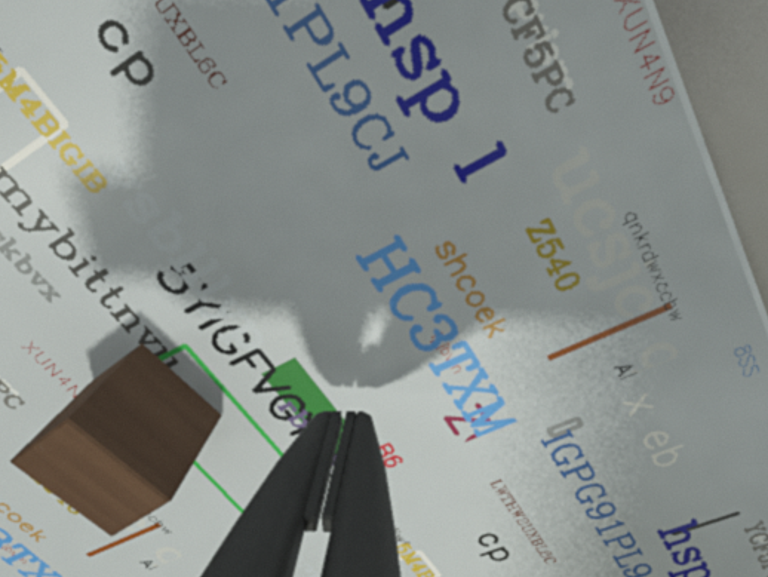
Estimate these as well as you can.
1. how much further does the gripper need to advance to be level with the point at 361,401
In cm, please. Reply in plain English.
Close to 0.9 cm.
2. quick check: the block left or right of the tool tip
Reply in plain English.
From what I can see, left.
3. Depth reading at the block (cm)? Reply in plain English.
It's about 10.3 cm away.
